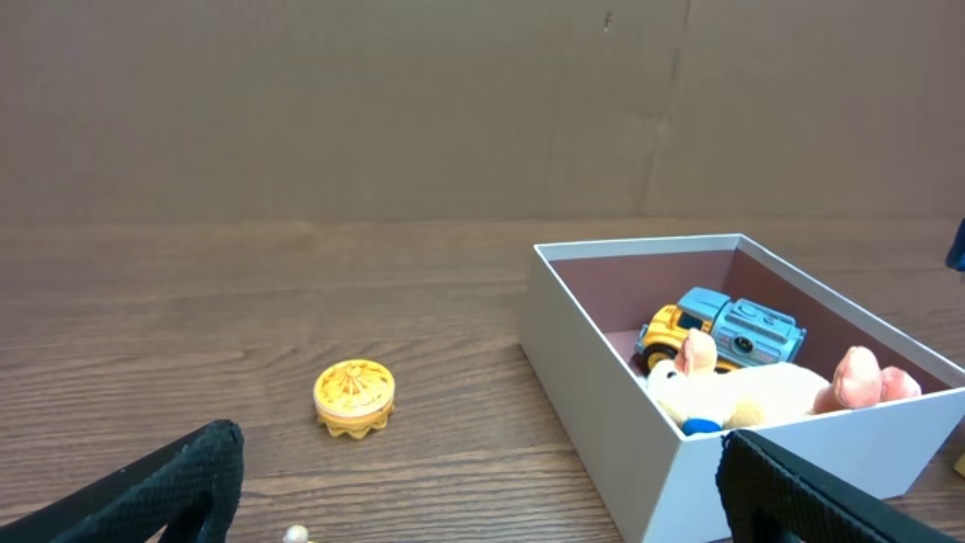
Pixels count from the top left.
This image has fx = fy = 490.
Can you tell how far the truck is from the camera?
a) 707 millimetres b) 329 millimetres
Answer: b
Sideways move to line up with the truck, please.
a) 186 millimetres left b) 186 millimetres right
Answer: b
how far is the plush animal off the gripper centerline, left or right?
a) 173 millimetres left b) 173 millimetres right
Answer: b
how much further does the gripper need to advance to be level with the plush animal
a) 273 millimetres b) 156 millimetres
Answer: b
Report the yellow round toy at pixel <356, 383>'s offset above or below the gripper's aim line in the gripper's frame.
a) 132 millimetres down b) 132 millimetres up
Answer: a
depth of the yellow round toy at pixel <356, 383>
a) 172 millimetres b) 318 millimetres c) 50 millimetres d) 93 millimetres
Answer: b
